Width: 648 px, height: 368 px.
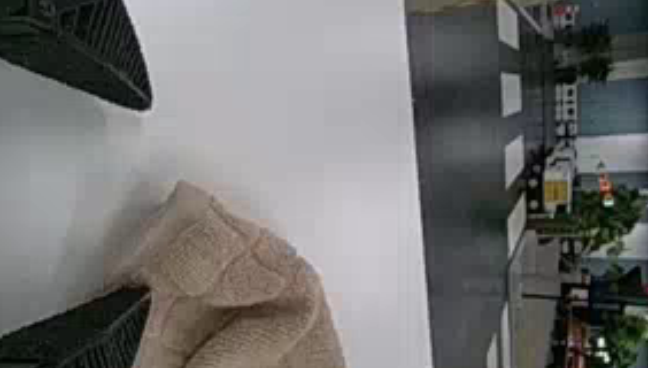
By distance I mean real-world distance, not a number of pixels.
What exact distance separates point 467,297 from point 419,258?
4108 millimetres

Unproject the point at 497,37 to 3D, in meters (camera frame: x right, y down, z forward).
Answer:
(2.116, -1.776, 6.054)

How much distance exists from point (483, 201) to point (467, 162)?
2.609ft

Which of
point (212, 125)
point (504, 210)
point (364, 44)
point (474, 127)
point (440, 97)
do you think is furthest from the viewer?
point (504, 210)

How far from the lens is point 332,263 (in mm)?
392

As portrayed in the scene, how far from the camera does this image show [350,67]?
421 millimetres

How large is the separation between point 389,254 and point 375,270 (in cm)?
2.9

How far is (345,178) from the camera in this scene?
414 millimetres

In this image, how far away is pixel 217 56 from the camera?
1.006 feet

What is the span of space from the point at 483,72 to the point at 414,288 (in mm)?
5122

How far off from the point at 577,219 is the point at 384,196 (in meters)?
8.633

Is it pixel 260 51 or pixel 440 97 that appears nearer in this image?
pixel 260 51

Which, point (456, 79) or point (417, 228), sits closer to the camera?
point (417, 228)

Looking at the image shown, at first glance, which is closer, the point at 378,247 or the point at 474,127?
the point at 378,247

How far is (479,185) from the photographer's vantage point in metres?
4.946

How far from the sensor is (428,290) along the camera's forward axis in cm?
333.1

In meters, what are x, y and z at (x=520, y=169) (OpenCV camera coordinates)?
(3.027, -0.228, 7.599)

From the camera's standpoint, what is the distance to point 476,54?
491.7cm

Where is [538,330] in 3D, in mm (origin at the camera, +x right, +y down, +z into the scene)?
(3729, 2533, 8457)

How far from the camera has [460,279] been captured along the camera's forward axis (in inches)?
163.17

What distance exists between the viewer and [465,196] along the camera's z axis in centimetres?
438.7

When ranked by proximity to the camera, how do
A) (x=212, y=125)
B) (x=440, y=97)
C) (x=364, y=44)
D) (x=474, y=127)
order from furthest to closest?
(x=474, y=127), (x=440, y=97), (x=364, y=44), (x=212, y=125)

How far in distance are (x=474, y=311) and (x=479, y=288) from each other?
31.7 centimetres
